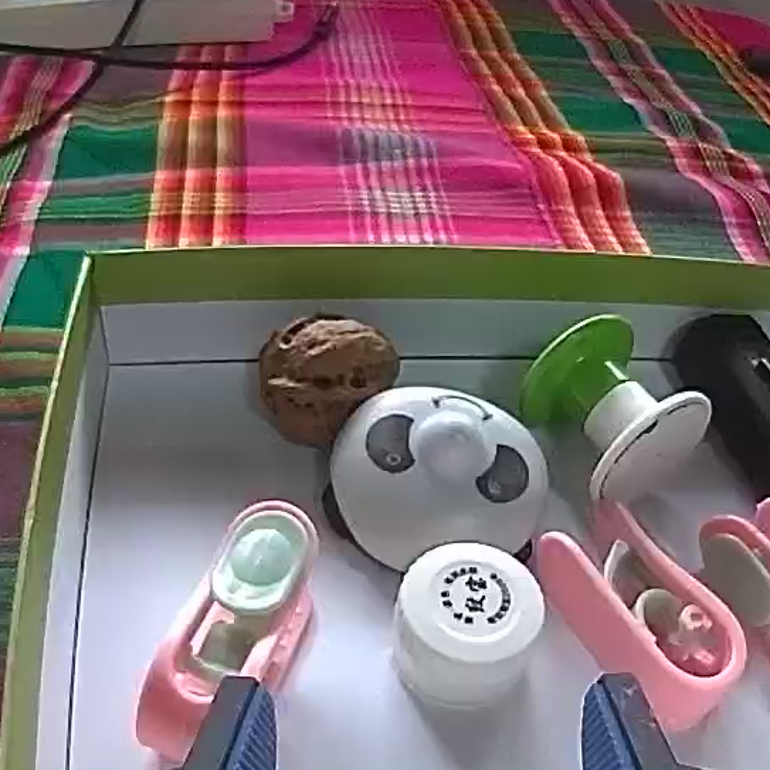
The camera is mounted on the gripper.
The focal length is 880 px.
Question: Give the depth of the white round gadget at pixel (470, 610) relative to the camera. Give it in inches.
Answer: 6

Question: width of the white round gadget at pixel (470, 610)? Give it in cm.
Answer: 3

